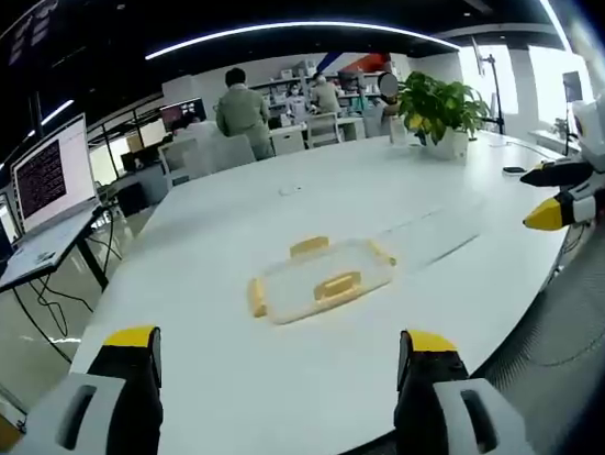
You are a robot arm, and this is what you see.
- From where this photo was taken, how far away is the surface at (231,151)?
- 1.425 meters
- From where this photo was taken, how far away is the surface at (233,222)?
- 0.538 meters
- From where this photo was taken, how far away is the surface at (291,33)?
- 3.708 meters
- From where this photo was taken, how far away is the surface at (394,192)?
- 0.534 meters
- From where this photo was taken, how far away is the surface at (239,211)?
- 0.592 meters
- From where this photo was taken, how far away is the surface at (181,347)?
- 0.231 meters
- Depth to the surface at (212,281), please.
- 0.346 meters
